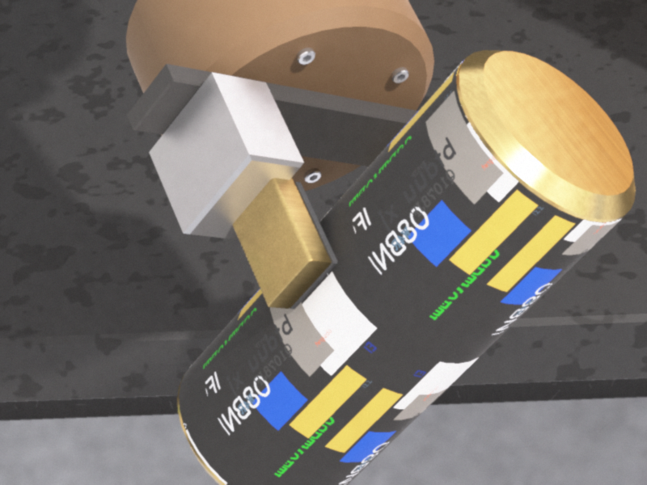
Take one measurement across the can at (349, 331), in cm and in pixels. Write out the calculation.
Actual size ≈ 13.9 cm
Edges: (208, 473), (587, 94)
Apparent size = √((587 − 208)² + (473 − 94)²) = 536 px
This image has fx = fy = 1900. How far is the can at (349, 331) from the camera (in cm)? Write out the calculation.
Distance = focal length × actual size / apparent size = 1900 × 13.9 / 536 = 49.3 cm
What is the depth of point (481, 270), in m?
0.444
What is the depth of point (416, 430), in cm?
177.7
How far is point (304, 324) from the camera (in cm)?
47.1
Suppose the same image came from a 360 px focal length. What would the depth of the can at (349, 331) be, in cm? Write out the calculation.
Distance = focal length × actual size / apparent size = 360 × 13.9 / 536 = 9.3 cm
